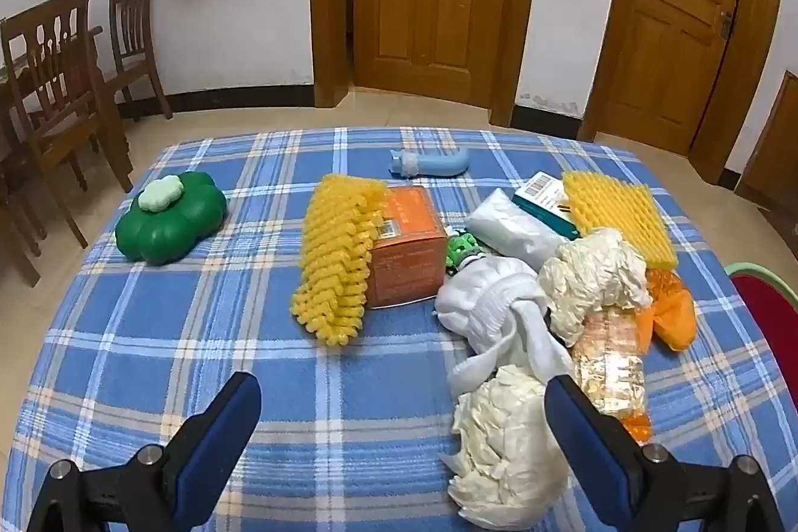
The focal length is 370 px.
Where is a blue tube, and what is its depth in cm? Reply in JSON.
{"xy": [407, 165], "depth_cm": 28.9}
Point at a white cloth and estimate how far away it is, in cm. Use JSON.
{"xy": [510, 468], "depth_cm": 11.4}
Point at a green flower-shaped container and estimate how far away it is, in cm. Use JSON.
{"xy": [161, 238], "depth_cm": 21.1}
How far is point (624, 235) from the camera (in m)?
0.21
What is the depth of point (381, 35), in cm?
166.5
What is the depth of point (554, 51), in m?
1.32
